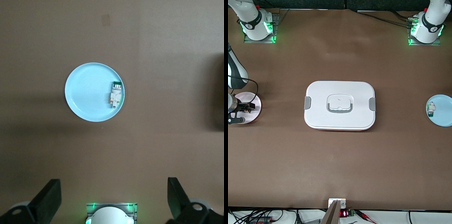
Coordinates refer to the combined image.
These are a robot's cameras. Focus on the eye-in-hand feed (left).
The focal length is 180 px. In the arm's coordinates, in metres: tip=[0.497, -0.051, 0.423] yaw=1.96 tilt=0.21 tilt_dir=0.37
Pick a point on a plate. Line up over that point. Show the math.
Plate: pixel (87, 93)
Where the gripper would land: (123, 95)
Error right in the picture: about -0.114 m
Error up in the picture: about 0.005 m
Picture right, in the arm's axes = (cos(yaw), sin(yaw)) = (cos(1.96), sin(1.96)) = (-0.379, 0.925)
Picture up, in the arm's axes = (-sin(yaw), cos(yaw)) = (-0.925, -0.379)
Move = error right * picture right + error up * picture up = -0.114 * (-0.379, 0.925) + 0.005 * (-0.925, -0.379) = (0.039, -0.107) m
Goal = tip + move = (0.497, -0.051) + (0.039, -0.107) = (0.536, -0.158) m
Distance to move = sqrt(0.039^2 + (-0.107)^2) = 0.114 m
Lined up before the move (within 0.02 m)? 0.114 >= 0.02, so no
